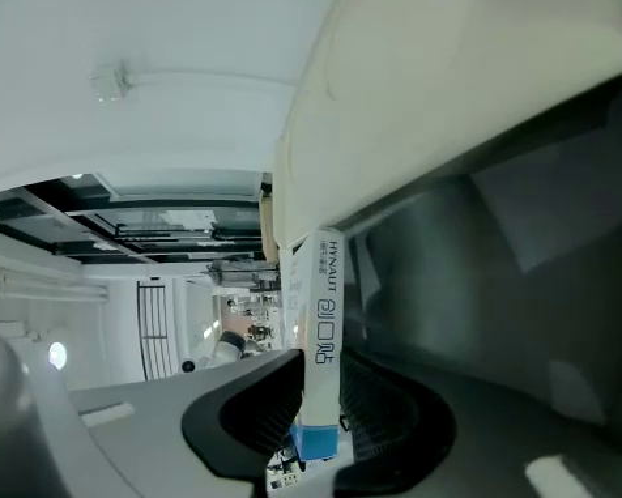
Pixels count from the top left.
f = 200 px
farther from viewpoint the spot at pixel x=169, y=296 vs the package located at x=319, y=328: the spot at pixel x=169, y=296
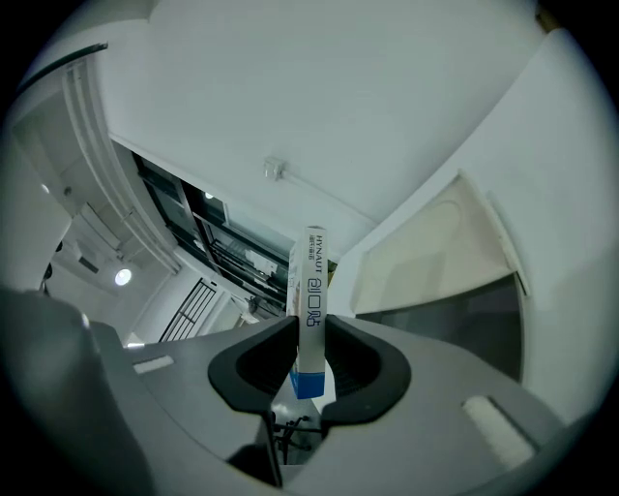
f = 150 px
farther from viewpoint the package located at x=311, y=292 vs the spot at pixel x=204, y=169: the spot at pixel x=204, y=169
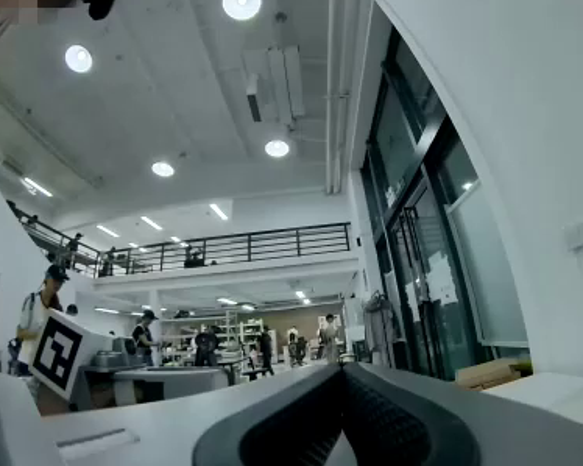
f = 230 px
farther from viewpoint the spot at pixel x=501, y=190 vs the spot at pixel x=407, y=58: the spot at pixel x=407, y=58
